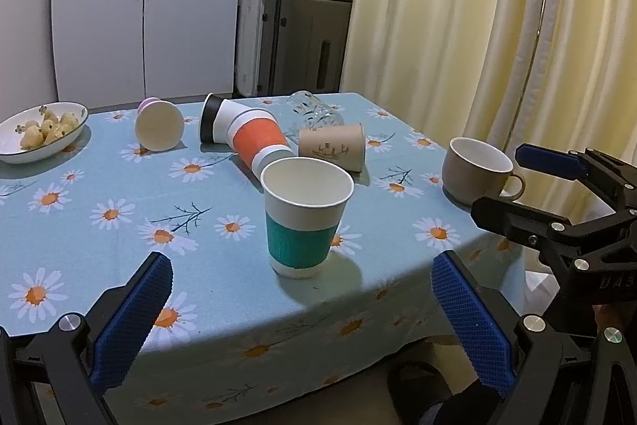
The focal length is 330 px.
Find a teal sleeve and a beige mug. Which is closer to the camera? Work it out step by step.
Teal sleeve: at (301, 246), depth ≈ 25.9 cm
Beige mug: at (479, 169), depth ≈ 37.1 cm
Compare the depths: 25.9 < 37.1
Closer: teal sleeve
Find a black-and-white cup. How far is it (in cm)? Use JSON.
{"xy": [219, 118], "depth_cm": 44.8}
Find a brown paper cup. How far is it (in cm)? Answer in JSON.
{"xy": [333, 146], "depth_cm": 42.4}
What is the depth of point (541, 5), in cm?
66.5
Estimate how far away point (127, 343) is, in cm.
7.3
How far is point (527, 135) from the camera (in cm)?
81.8
